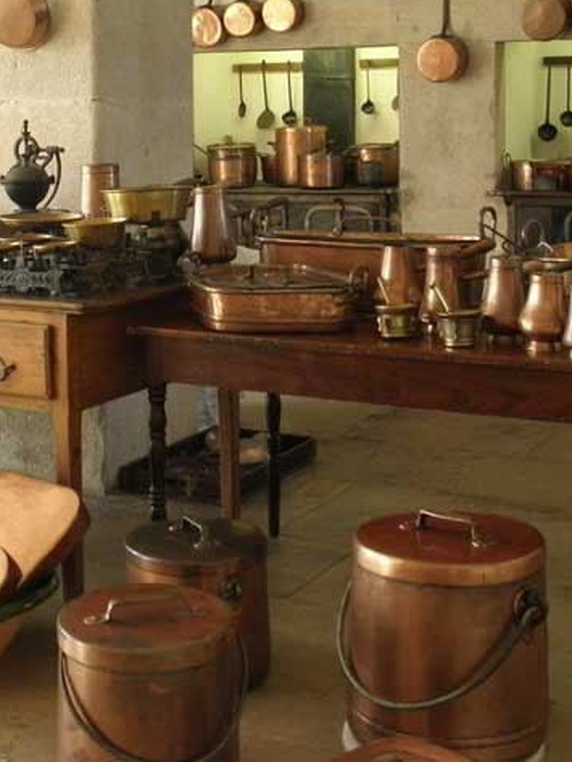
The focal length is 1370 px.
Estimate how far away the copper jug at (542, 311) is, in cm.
327.1
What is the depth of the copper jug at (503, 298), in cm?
341.2
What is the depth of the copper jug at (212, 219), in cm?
411.7
